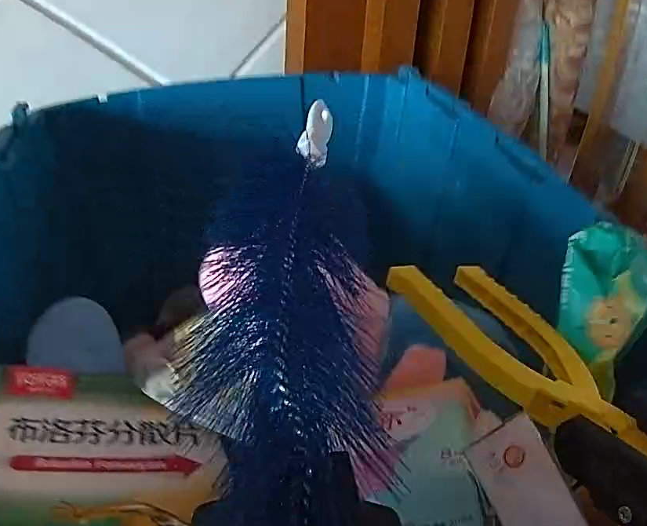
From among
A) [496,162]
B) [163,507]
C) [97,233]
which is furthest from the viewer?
[97,233]

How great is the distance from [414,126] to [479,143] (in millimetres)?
100

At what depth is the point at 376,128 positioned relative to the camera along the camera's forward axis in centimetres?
51.5

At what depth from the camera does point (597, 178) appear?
4.182 feet

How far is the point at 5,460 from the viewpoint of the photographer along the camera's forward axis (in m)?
0.118

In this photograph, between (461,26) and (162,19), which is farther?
(461,26)

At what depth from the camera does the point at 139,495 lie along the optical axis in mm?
124

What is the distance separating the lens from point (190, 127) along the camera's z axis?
0.459 m

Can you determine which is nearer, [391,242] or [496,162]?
[496,162]

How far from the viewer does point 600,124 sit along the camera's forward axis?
1.179 meters

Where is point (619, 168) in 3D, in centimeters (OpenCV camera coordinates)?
(86.6, -30.9, 121.6)

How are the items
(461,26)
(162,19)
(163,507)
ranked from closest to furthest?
1. (163,507)
2. (162,19)
3. (461,26)

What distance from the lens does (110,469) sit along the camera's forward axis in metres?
0.129

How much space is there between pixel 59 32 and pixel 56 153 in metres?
0.311

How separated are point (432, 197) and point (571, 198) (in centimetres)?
16.9

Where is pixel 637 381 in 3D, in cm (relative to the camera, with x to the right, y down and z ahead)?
(18.2, 5.9, 22.8)

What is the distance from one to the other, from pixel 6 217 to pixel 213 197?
0.242 meters

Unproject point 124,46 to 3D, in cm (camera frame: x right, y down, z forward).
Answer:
(-29.4, -34.3, 64.7)

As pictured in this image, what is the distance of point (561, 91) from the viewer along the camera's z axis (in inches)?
41.17

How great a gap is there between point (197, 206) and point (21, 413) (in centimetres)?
38.1

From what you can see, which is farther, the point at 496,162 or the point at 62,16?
the point at 62,16

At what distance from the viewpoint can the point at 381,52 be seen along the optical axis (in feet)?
2.392

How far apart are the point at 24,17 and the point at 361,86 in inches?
19.33
